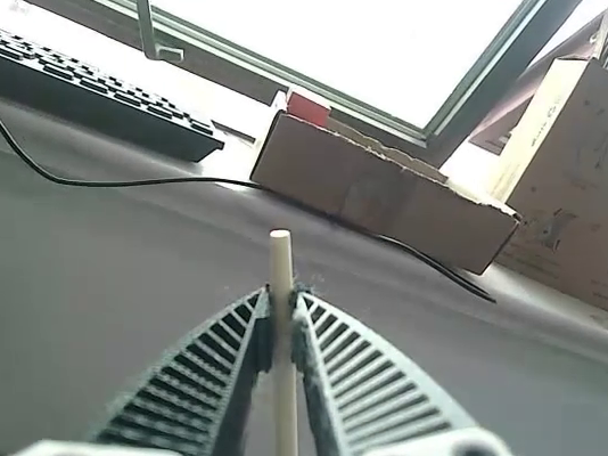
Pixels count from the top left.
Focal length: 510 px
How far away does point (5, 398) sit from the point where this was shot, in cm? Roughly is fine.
Its depth is about 39 centimetres.
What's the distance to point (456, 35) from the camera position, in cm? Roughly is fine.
69 centimetres.
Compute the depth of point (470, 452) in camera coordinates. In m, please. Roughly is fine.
Point (470, 452) sits about 0.08 metres away.
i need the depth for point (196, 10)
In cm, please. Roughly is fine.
It's 66 centimetres away.
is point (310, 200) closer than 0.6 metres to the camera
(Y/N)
Y.
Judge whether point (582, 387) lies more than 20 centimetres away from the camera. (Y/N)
Y.
